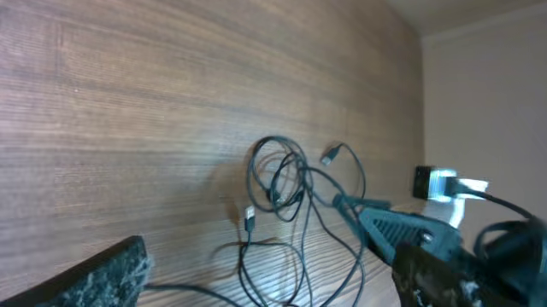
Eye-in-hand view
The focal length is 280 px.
**Approach-axis distance from fingertips to the small plug at (329, 156), please.**
Looks like 367 millimeters.

**What's the sideways correction so the jaws line up with the small plug at (329, 156)?**
From here, 97 millimeters to the right.

